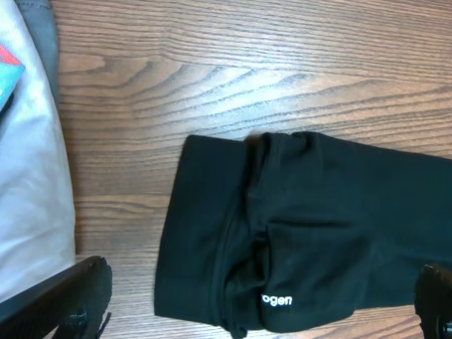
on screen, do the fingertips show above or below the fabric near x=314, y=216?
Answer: below
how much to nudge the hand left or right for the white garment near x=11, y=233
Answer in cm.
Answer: left 17.8 cm
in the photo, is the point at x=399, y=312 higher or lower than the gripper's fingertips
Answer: lower
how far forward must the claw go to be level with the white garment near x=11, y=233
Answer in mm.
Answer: 108 mm
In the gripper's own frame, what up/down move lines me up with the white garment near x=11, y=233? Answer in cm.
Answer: down 7.2 cm
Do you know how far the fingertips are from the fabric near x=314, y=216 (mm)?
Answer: 247 mm
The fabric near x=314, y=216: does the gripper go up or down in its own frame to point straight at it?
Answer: down
